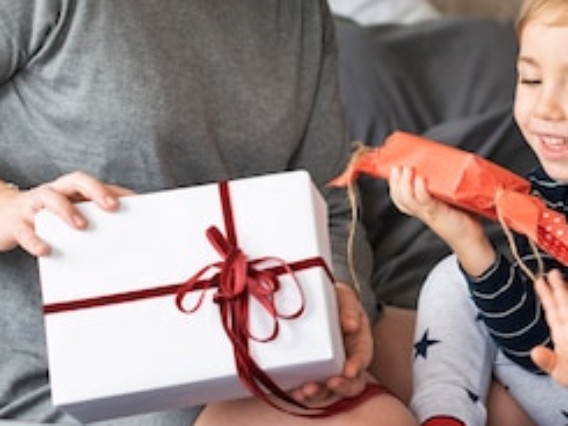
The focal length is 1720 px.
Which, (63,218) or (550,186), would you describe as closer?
(63,218)

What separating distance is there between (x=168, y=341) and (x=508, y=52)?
1.55 meters

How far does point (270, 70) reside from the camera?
2.10 m

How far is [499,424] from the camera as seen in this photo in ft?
6.67

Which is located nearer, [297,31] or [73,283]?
[73,283]

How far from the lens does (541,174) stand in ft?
6.93

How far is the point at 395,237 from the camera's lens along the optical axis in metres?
2.59

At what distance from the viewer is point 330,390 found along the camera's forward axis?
189cm

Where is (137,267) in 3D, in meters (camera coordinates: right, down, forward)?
(-0.14, 0.05, 1.68)

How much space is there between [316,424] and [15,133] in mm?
474

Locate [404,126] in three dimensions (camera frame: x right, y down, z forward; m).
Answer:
(0.20, -0.15, 2.88)

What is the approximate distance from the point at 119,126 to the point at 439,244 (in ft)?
2.57

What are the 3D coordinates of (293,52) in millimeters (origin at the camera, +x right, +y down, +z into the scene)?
(11, -200, 2135)

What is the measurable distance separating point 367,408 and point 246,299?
12.4 inches

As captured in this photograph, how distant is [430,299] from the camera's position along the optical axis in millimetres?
2073

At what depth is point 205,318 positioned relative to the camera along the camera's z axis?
1.68 metres

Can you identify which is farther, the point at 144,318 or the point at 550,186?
the point at 550,186

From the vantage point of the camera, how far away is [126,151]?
196 centimetres

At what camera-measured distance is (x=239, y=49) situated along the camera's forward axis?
207cm

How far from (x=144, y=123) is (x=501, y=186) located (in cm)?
42

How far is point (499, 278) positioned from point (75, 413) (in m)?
0.50
